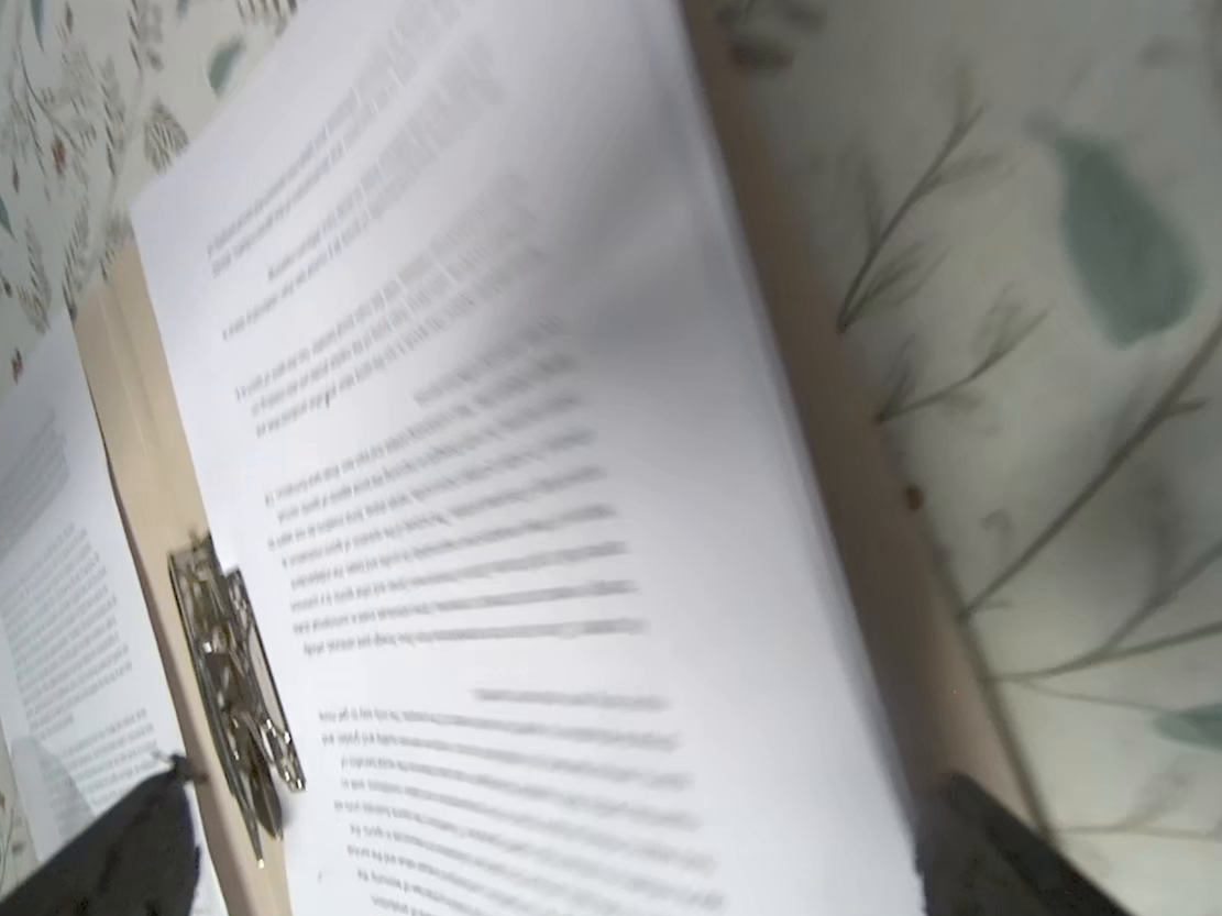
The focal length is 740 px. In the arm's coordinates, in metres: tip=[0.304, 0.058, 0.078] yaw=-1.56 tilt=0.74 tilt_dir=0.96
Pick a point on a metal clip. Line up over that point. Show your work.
Metal clip: at (257, 753)
Spot straight below the gripper: (742, 654)
Offset right in the picture ≈ -0.172 m
Offset up in the picture ≈ -0.073 m
Picture right, in the arm's axes = (cos(yaw), sin(yaw)) = (cos(-1.56), sin(-1.56)) = (0.011, -1.000)
Picture up, in the arm's axes = (-sin(yaw), cos(yaw)) = (1.000, 0.011)
Move = offset right × picture right + offset up × picture up = -0.172 × (0.011, -1.000) + (-0.073) × (1.000, 0.011) = (-0.075, 0.171) m
Goal = tip + move = (0.304, 0.058) + (-0.075, 0.171) = (0.229, 0.229) m
Distance to move = √((-0.075)² + 0.171²) = 0.187 m
Lined up to begin with (within 0.02 m)? 0.187 ≥ 0.02, so no
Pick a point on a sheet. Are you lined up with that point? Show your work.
Sheet: at (602, 849)
Spot straight below the gripper: (742, 654)
Offset right in the picture ≈ -0.033 m
Offset up in the picture ≈ -0.050 m
Picture right, in the arm's axes = (cos(yaw), sin(yaw)) = (cos(-1.56), sin(-1.56)) = (0.011, -1.000)
Picture up, in the arm's axes = (-sin(yaw), cos(yaw)) = (1.000, 0.011)
Move = offset right × picture right + offset up × picture up = -0.033 × (0.011, -1.000) + (-0.050) × (1.000, 0.011) = (-0.050, 0.032) m
Goal = tip + move = (0.304, 0.058) + (-0.050, 0.032) = (0.254, 0.090) m
Distance to move = √((-0.050)² + 0.032²) = 0.059 m
Lined up (within 0.02 m)? 0.059 ≥ 0.02, so no
